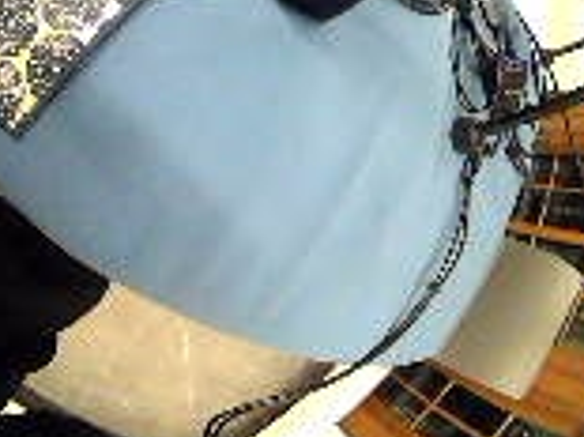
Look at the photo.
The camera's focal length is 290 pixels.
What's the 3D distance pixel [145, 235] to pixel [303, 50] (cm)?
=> Approximately 16.5 cm.
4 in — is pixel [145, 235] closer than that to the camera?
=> No.
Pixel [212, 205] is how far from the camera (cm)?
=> Somewhere near 18.4 cm.
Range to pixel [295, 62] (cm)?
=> 18.3 cm.
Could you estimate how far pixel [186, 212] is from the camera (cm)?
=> About 17.7 cm.
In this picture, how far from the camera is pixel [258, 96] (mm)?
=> Around 177 mm.
